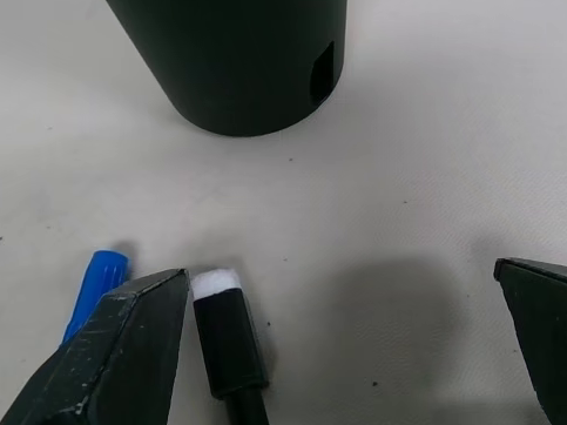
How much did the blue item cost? Can't tell from the photo.
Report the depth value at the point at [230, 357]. 4.0 inches
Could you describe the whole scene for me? Two dark gripper fingers reach in from the lower left and the right over a whitish surface dotted with small dark specks. Near the left finger are a bright blue cylindrical item and a black stick-like object with a white tip. A dark, rounded object that looks like a cup or holder stands at the top, and soft shadows fall across the surface.
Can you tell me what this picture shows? A gripper's dark fingers are seen over a pale surface with a black marker-like object with a white tip, a blue-ended item and a dark rounded container-like object.
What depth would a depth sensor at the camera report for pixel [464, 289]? 4.4 inches
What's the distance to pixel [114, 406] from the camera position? 2.5 inches
